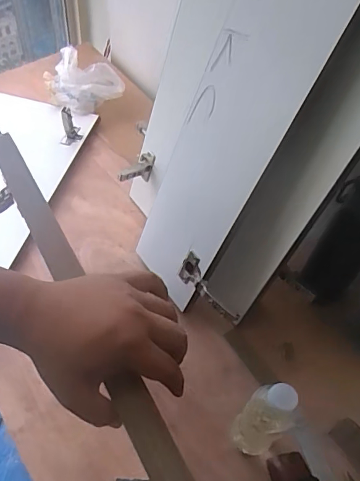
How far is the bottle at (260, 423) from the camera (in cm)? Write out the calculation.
Endpoints: (293, 388), (235, 447)
True size: about 10.7 cm
Size in pixels = sqrt((293 - 235)^2 + (447 - 388)^2) = 83 px
Focal length: about 450 px
Depth = focal length * true size / size in pixels = 450 * 10.7 / 83 = 58.0 cm
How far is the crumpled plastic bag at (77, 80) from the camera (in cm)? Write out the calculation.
Endpoints: (58, 62), (121, 96)
True size: about 17.0 cm
Size in pixels = sqrt((121 - 58)^2 + (96 - 62)^2) = 72 px
Depth = focal length * true size / size in pixels = 450 * 17.0 / 72 = 106.2 cm
